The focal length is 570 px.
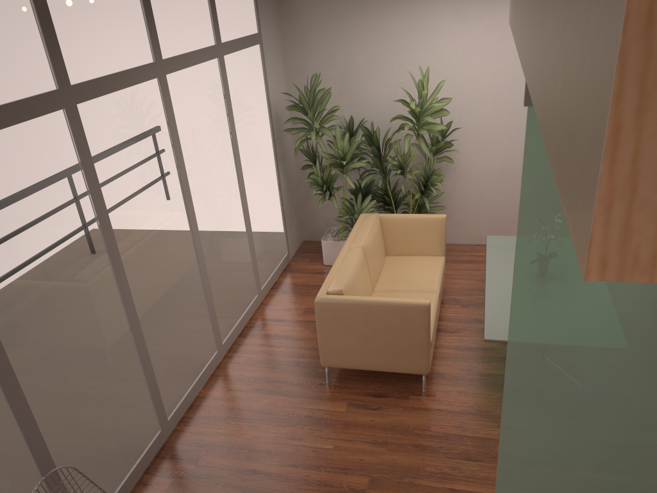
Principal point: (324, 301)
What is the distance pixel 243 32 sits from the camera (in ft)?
17.0

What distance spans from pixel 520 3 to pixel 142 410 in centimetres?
330

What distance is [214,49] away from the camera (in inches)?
183

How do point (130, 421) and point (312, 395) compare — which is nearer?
point (130, 421)

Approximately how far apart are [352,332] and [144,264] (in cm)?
160

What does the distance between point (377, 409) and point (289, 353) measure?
1107 mm

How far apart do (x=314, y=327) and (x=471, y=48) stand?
3236 millimetres

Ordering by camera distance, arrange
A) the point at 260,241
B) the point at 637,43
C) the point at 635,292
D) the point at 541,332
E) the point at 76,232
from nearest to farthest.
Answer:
1. the point at 637,43
2. the point at 635,292
3. the point at 541,332
4. the point at 76,232
5. the point at 260,241

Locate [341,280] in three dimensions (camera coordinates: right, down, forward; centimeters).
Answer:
(13, -17, 441)

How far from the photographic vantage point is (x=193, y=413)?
14.6 feet

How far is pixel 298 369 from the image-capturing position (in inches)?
191

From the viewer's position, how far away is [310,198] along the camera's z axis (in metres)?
6.98

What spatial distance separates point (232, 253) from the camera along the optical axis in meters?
5.19

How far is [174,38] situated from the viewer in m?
4.06

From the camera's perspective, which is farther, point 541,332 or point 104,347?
point 104,347

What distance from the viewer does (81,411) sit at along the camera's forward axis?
3.28 metres

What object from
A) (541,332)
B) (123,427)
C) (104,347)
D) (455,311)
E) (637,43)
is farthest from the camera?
(455,311)

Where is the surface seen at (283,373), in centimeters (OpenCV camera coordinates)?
(-35, 61, 482)

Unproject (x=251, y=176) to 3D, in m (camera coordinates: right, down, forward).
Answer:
(-0.71, -1.22, 5.52)

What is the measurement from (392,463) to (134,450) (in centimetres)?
174

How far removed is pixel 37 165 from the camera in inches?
113

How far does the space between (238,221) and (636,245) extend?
16.4 feet

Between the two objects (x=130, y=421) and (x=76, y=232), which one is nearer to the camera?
(x=76, y=232)
